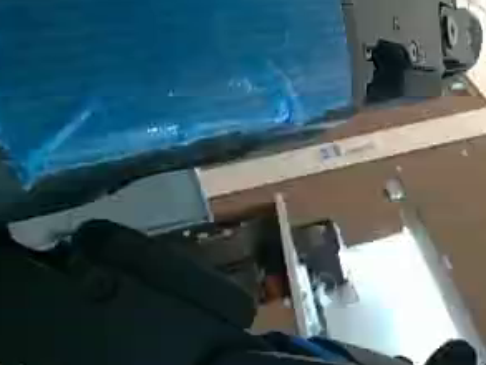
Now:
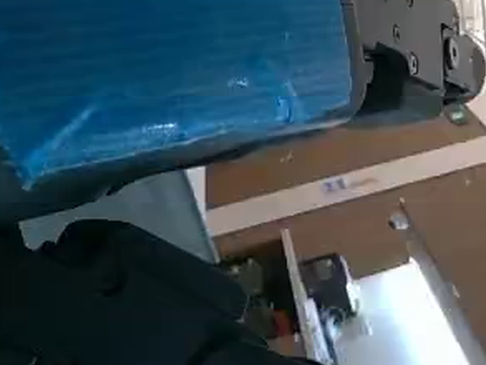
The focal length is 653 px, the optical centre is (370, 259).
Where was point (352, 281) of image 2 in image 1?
[344, 248]
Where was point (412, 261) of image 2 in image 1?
[405, 230]
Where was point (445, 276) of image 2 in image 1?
[439, 247]
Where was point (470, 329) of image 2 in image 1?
[461, 301]
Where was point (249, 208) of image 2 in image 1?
[243, 171]
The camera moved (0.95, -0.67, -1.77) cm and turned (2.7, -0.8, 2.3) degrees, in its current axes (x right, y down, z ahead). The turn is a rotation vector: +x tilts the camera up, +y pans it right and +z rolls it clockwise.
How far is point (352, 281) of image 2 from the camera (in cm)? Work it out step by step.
In image 1: (344, 248)
Lens distortion: small
With the camera's turn undone = (344, 248) rotated by (-2.7, 0.8, -2.3) degrees = (353, 280)
Parallax in x = 353 - 352 = 1 px, too small to triangulate
Estimated depth: about 346.3 cm
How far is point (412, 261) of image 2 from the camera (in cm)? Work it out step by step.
In image 1: (405, 230)
Lens distortion: small
With the camera's turn undone = (405, 230) rotated by (-2.7, 0.8, -2.3) degrees = (414, 259)
Parallax in x = 414 - 412 = 2 px, too small to triangulate
Estimated depth: about 356.3 cm
